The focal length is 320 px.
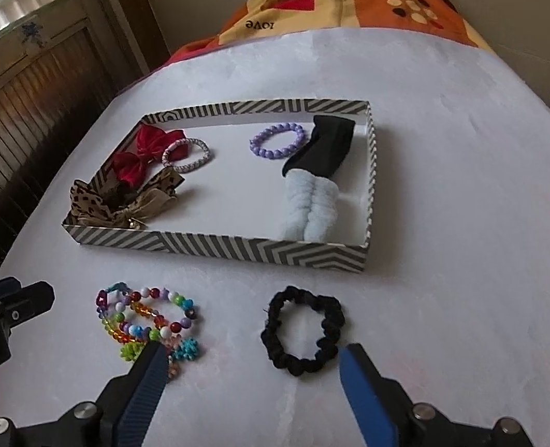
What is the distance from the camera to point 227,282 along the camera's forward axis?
0.879 ft

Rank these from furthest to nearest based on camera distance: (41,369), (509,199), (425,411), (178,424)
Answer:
(509,199)
(41,369)
(178,424)
(425,411)

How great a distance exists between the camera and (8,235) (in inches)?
17.42

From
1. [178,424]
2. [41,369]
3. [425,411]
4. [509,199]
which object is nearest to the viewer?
[425,411]

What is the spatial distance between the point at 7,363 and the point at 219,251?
0.285m

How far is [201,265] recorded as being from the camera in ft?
0.930

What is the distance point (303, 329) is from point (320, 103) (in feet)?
0.918

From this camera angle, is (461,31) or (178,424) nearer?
(178,424)

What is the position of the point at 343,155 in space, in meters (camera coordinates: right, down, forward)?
(0.076, -0.076, 0.340)

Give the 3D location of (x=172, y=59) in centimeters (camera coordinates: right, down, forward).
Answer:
(-19.4, -33.2, 54.7)

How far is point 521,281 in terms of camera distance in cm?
22.1

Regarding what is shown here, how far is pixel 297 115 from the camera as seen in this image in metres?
0.403

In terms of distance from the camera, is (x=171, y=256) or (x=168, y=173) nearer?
(x=171, y=256)

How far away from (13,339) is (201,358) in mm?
251

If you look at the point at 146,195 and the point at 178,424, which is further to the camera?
the point at 146,195

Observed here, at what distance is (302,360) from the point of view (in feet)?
0.671

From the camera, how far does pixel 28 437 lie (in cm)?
5.1

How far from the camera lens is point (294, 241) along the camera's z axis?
0.239m

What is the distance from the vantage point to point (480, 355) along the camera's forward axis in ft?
0.624

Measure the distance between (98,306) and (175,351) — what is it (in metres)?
0.097

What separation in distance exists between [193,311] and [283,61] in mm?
416

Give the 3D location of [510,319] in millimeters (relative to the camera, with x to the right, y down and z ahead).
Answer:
(199, 71, 202)

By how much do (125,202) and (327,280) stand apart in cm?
24.0
